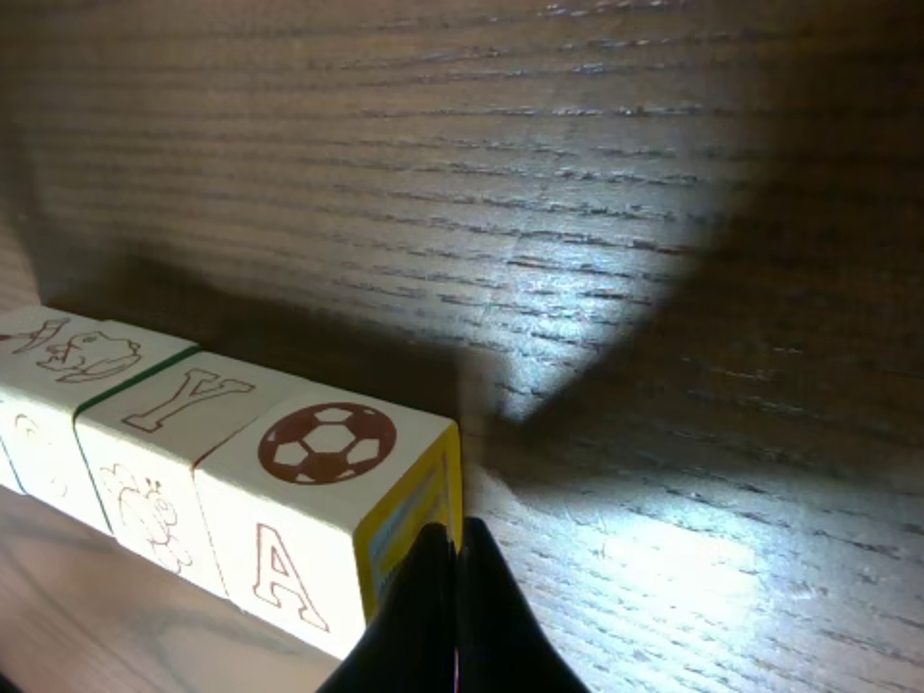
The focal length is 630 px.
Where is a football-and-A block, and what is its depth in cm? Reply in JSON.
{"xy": [262, 478], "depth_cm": 8.9}
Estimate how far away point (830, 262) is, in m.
0.07
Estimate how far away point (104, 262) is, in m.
0.13
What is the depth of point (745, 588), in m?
0.09
